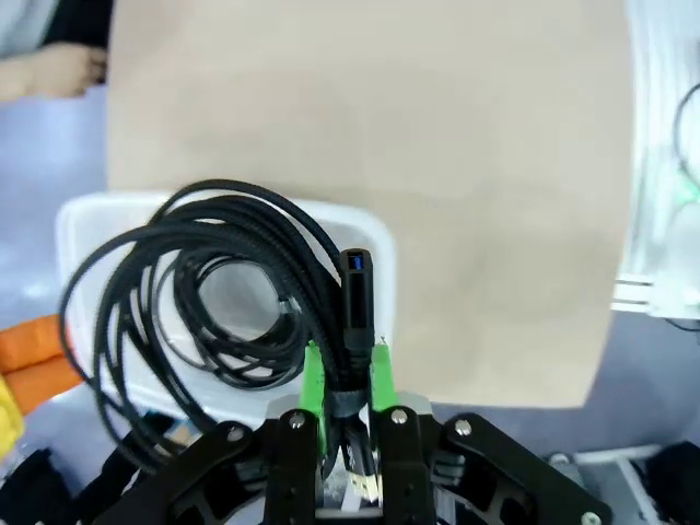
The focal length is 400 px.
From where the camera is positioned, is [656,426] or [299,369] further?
[656,426]

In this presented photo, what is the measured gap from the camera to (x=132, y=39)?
367mm

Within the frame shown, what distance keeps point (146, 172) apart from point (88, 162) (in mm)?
1379

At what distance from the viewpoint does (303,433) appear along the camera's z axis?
0.10 meters

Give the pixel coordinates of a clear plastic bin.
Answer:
(373,235)

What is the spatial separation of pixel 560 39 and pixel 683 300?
445mm

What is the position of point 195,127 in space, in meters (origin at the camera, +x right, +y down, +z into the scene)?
(-0.165, -0.153, 0.387)

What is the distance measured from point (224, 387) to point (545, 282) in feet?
1.15

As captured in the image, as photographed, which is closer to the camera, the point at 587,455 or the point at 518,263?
the point at 518,263

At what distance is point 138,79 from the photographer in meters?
0.38

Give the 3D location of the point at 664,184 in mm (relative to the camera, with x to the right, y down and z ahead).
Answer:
(466, -125, 443)

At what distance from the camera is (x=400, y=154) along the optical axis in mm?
362

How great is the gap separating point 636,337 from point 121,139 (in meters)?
1.72

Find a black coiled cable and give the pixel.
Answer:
[186,295]

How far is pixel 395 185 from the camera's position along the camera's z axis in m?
0.37

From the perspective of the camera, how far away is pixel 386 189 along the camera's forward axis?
0.37 metres

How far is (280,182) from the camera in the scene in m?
0.39

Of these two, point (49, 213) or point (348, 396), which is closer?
point (348, 396)

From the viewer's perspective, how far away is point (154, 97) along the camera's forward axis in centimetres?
38.4
